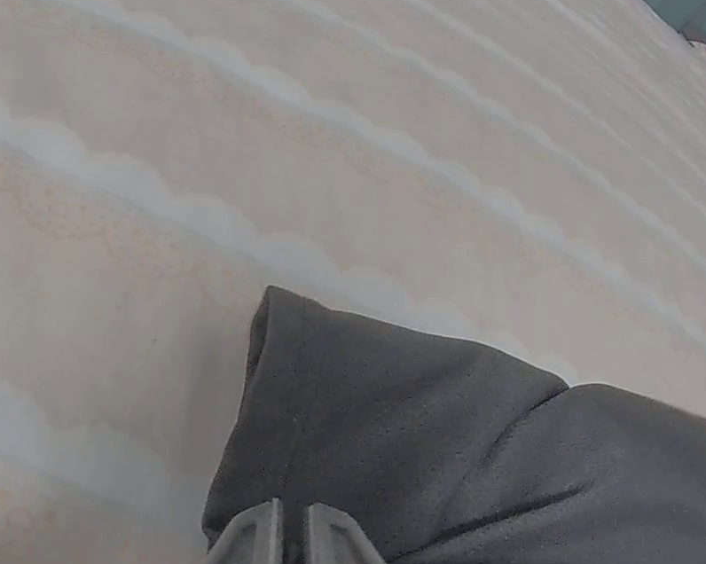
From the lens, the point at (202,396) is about 112 millimeters away.
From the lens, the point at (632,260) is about 258 millimeters away.
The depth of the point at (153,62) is 155 millimeters.
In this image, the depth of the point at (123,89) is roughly 143 millimeters.
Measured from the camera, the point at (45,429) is 90 millimeters away.
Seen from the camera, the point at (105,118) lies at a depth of 135 millimeters.
